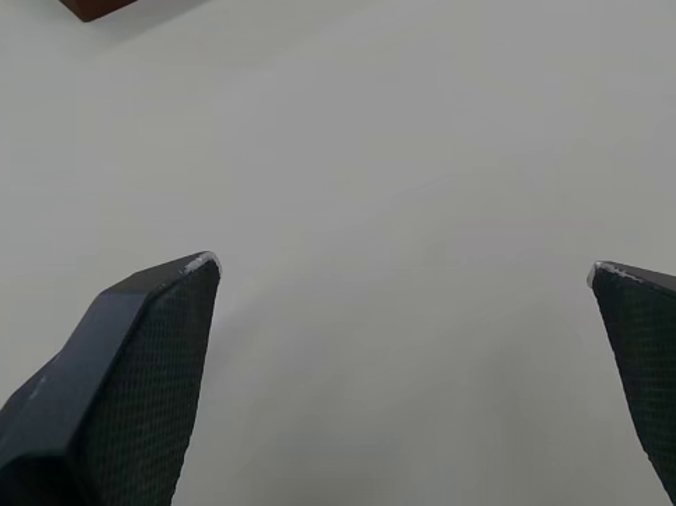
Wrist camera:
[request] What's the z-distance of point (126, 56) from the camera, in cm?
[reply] 20.0 centimeters or so.
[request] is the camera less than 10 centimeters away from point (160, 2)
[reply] no
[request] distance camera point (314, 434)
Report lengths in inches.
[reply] Depth: 4.3 inches.
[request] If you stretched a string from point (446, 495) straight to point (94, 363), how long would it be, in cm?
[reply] Straight line: 7.0 centimeters.
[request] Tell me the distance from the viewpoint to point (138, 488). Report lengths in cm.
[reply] Close to 6.7 centimeters.
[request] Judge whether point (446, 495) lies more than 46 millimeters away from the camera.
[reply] yes
